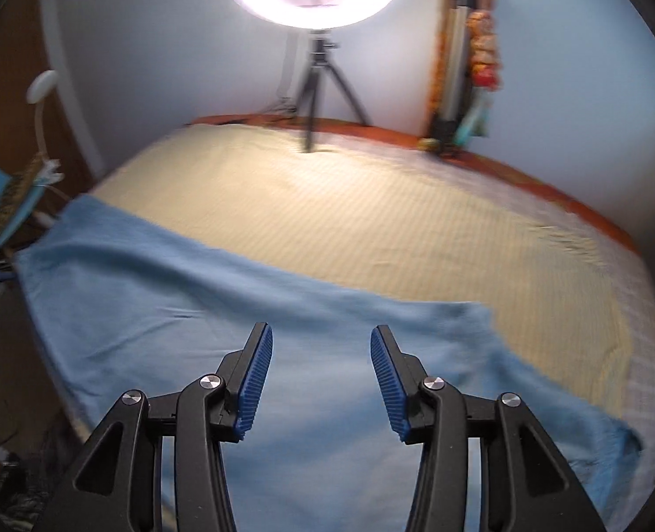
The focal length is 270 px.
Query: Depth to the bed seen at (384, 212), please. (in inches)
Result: I'd say 13.6 inches.
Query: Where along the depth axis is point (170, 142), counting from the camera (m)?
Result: Its depth is about 0.553 meters.
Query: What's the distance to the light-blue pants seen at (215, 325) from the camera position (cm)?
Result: Around 24.0 centimeters.
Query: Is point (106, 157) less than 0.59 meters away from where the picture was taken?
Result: Nope
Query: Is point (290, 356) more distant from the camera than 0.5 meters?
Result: Nope
